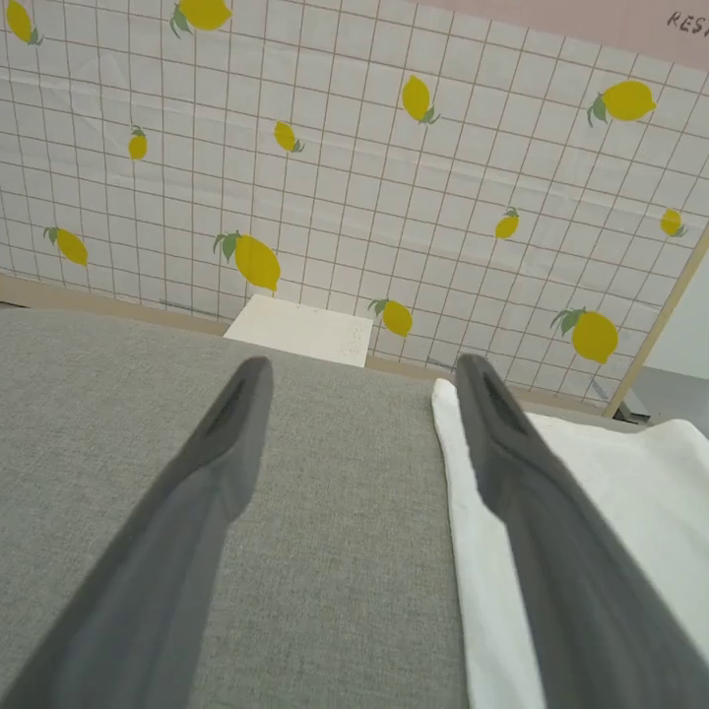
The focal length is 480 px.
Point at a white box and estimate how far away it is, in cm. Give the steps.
Position in the image: (303, 330)
Edge pixels: (240, 314), (369, 344)
Apparent size = √((369 - 240)² + (344 - 314)²) = 132 px
Physical size ≈ 22.7 cm
Depth = focal length · physical size / apparent size = 480 · 22.7 / 132 = 82.5 cm
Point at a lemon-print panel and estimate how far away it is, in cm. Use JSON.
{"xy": [355, 178], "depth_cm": 76.7}
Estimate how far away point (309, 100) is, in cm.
71.9
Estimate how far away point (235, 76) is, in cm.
71.4
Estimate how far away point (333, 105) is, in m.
0.72
